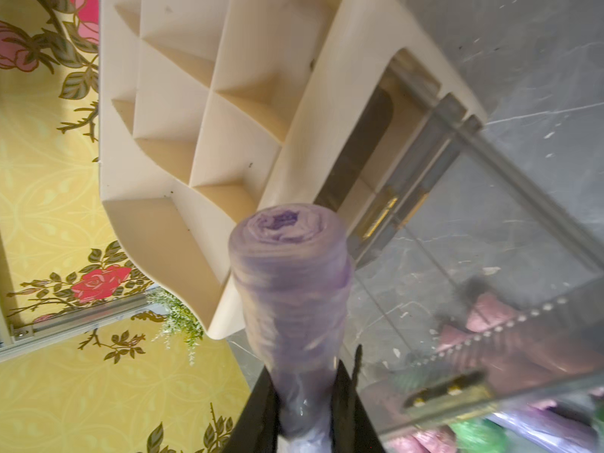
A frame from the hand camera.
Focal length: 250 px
<question>What's the camera's distance to the surface at (x=415, y=275)? I need it in cm.</question>
<answer>33.5</answer>
<question>Tell me how far into the scene the surface at (x=524, y=124) sits, measured from the camera. I need it in cm.</question>
<answer>24.9</answer>
<question>Which one is more in the foreground, the surface at (x=393, y=335) or the surface at (x=540, y=69)?</question>
<answer>surface at (x=540, y=69)</answer>
<question>distance from camera to the surface at (x=449, y=311)? I need it in cm.</question>
<answer>31.3</answer>
